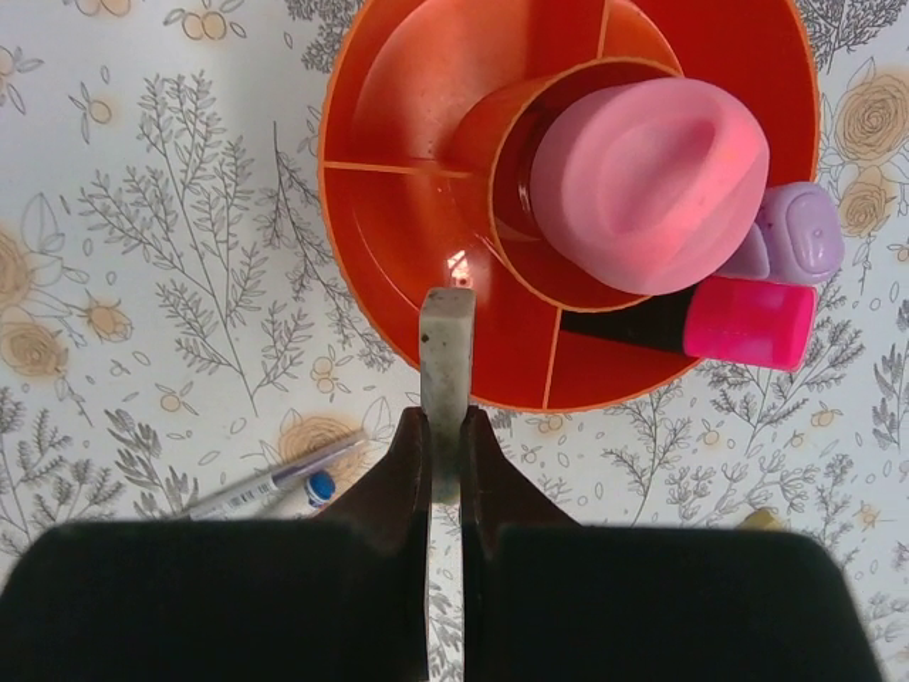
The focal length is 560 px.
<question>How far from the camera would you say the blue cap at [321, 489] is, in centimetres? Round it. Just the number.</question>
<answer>29</answer>
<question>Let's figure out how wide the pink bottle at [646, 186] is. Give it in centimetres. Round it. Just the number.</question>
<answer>4</answer>
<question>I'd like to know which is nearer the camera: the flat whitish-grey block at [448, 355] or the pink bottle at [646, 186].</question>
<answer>pink bottle</answer>
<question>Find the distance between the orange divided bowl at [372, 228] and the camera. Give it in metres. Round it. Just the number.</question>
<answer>0.22</answer>
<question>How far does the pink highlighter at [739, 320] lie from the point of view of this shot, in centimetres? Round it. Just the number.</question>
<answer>16</answer>
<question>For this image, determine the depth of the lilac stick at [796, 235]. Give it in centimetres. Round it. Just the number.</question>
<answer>12</answer>
